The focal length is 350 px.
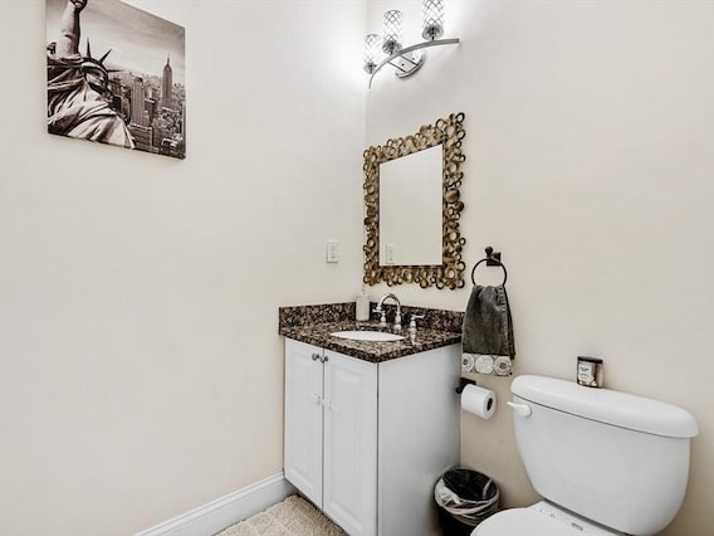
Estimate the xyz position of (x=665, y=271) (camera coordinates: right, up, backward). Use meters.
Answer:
(0.92, -0.01, -1.06)

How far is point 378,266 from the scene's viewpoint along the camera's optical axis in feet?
6.42

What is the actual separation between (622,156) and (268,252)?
140 centimetres

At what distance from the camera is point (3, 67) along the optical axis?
1079 millimetres

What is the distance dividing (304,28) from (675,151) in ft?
5.43

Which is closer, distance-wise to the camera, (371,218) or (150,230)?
(150,230)

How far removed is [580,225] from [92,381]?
1.79 meters

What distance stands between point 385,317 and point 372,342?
0.49 metres

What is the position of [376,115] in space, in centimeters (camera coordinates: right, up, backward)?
(11, 86, -198)

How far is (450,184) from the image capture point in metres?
1.61

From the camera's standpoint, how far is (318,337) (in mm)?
1470

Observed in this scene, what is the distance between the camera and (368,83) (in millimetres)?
2025

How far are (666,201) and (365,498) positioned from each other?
53.6 inches

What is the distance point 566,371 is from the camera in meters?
1.26

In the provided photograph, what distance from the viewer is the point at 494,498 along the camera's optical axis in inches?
53.3

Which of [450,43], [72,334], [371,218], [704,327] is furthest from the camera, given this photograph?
[371,218]

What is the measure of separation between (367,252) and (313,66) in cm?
102

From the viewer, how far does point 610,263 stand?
1.16m

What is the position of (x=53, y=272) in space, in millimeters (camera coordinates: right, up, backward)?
(-1008, -14, -1156)

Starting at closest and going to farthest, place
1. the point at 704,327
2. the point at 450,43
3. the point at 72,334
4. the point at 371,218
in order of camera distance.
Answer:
the point at 704,327 → the point at 72,334 → the point at 450,43 → the point at 371,218

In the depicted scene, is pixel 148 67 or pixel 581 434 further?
pixel 148 67

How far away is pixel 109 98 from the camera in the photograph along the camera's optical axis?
1.25 meters

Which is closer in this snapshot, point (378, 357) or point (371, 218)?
point (378, 357)
